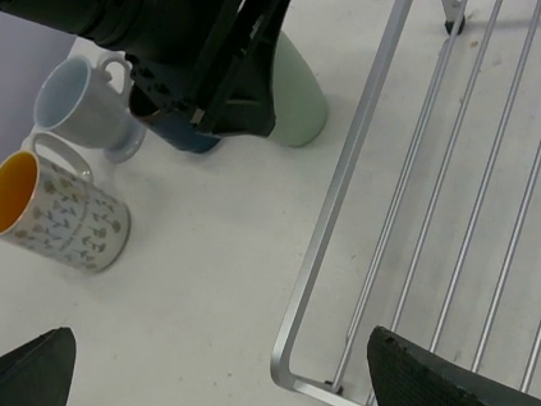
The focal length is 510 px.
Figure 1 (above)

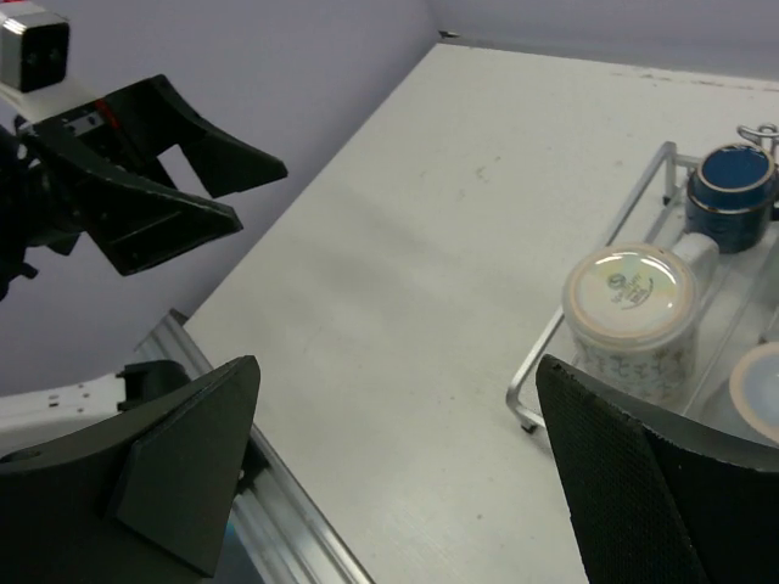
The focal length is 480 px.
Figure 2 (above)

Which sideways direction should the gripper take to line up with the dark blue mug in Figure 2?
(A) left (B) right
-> B
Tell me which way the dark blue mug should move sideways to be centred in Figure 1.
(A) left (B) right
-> B
